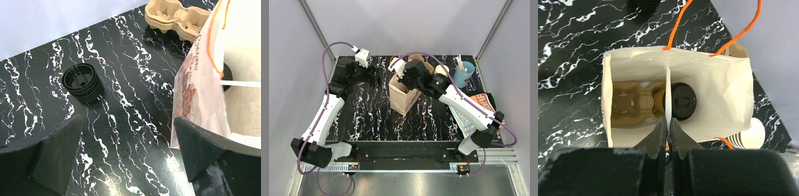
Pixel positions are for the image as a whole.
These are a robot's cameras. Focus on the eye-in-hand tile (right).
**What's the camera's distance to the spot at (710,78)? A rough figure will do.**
About 32 centimetres.

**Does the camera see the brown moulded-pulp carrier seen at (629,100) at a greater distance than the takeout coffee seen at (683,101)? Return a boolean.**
True

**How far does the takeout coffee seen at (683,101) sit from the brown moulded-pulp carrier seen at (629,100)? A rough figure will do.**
About 15 centimetres.

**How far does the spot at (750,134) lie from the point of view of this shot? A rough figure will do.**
About 41 centimetres.

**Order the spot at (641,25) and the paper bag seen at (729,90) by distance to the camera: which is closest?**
The paper bag seen at (729,90).

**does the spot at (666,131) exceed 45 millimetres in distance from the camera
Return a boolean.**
True

